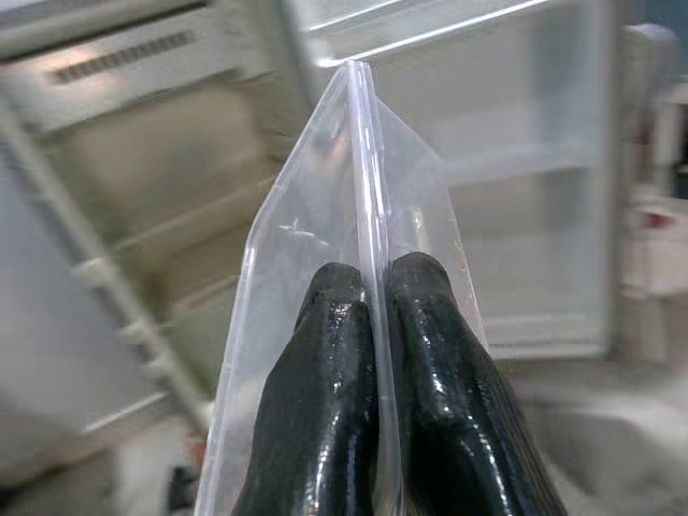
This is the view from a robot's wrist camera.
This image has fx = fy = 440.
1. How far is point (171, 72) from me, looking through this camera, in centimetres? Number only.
73.1
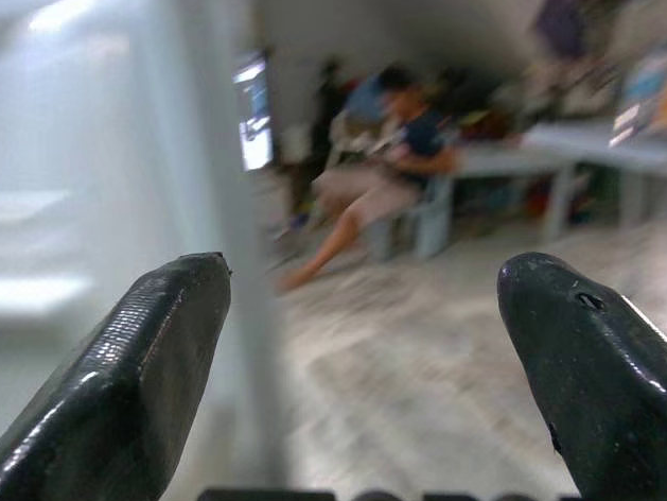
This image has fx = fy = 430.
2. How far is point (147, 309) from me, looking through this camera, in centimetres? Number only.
6.8
